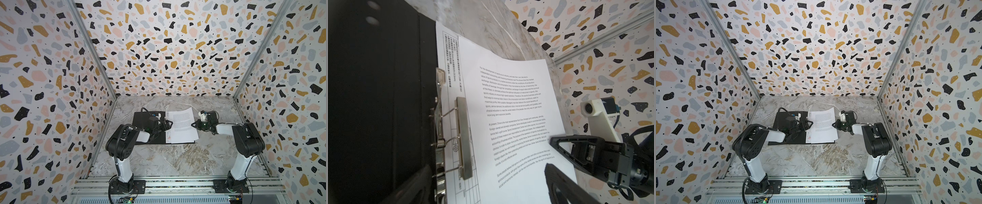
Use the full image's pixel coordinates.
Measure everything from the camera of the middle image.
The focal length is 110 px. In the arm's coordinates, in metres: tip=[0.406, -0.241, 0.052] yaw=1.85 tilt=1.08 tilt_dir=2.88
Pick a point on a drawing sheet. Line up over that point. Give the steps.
Drawing sheet: at (451, 91)
Where the gripper would land: (470, 171)
Gap right in the picture: about -0.025 m
Gap up in the picture: about 0.076 m
Picture right, in the arm's axes = (cos(yaw), sin(yaw)) = (cos(1.85), sin(1.85)) = (-0.276, 0.961)
Picture up, in the arm's axes = (-sin(yaw), cos(yaw)) = (-0.961, -0.276)
Move = gap right * picture right + gap up * picture up = -0.025 * (-0.276, 0.961) + 0.076 * (-0.961, -0.276) = (-0.066, -0.045) m
Goal = tip + move = (0.406, -0.241) + (-0.066, -0.045) = (0.340, -0.286) m
Length of the move = sqrt((-0.066)^2 + (-0.045)^2) = 0.080 m
Lined up to begin with (within 0.02 m)? 0.080 >= 0.02, so no
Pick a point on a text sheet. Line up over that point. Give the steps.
Text sheet: at (513, 105)
Where the gripper would land: (470, 171)
Gap right in the picture: about 0.093 m
Gap up in the picture: about 0.093 m
Picture right, in the arm's axes = (cos(yaw), sin(yaw)) = (cos(1.85), sin(1.85)) = (-0.276, 0.961)
Picture up, in the arm's axes = (-sin(yaw), cos(yaw)) = (-0.961, -0.276)
Move = gap right * picture right + gap up * picture up = 0.093 * (-0.276, 0.961) + 0.093 * (-0.961, -0.276) = (-0.115, 0.064) m
Goal = tip + move = (0.406, -0.241) + (-0.115, 0.064) = (0.291, -0.177) m
Length of the move = sqrt((-0.115)^2 + 0.064^2) = 0.132 m
Lined up to begin with (within 0.02 m)? 0.132 >= 0.02, so no
